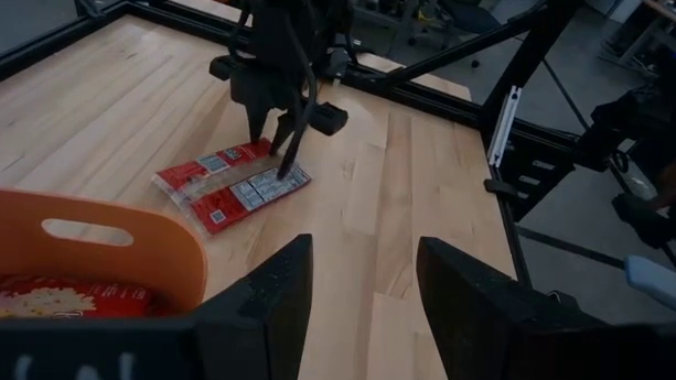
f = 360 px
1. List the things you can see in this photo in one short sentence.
I can see a red and clear package, an orange bin with a red package inside, black grippers, a wooden tabletop and a black metal frame.
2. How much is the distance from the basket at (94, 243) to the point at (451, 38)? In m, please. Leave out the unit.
3.51
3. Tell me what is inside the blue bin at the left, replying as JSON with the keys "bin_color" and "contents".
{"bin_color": "orange, not blue", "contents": "a red package"}
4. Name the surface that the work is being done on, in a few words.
A light wooden tabletop
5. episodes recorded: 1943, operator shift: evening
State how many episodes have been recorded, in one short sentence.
1943 episodes have been recorded.
